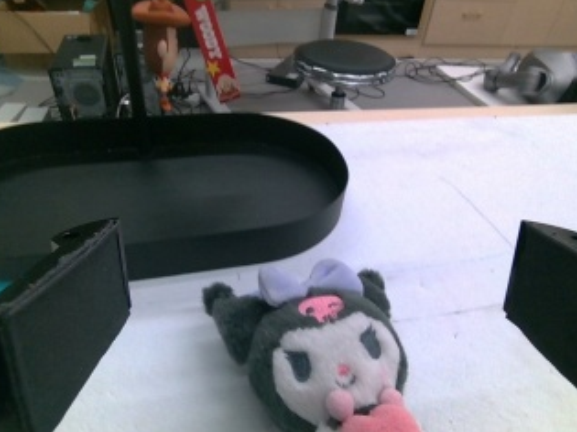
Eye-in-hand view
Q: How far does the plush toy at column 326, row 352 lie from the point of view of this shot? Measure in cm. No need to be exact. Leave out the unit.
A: 15
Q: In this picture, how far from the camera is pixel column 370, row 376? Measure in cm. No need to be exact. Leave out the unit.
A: 15
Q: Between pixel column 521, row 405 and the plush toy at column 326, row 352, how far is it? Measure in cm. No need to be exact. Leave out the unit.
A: 12
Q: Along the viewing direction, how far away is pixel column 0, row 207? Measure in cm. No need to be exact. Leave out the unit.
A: 27
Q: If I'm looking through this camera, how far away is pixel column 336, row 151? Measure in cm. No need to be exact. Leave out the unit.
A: 31
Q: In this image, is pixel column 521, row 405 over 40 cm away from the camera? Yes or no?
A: no
